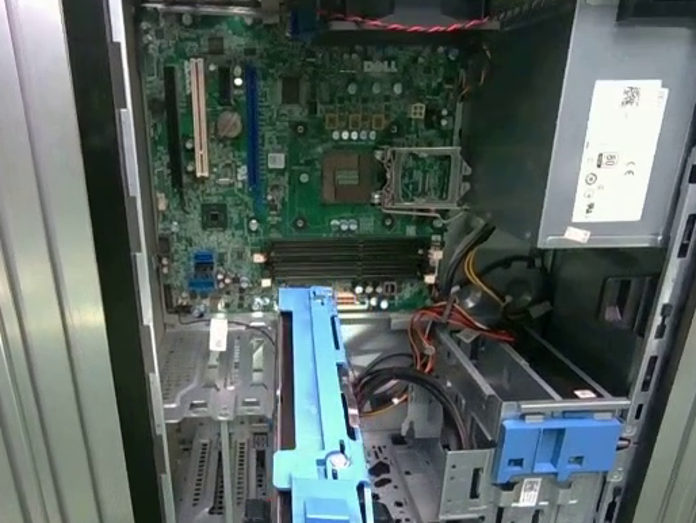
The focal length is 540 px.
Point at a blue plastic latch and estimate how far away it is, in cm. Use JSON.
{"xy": [576, 445], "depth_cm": 36.1}
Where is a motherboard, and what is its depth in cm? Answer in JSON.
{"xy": [308, 167], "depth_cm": 43.6}
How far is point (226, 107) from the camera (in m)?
0.414
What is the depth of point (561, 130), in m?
0.298
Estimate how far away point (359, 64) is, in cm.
40.8
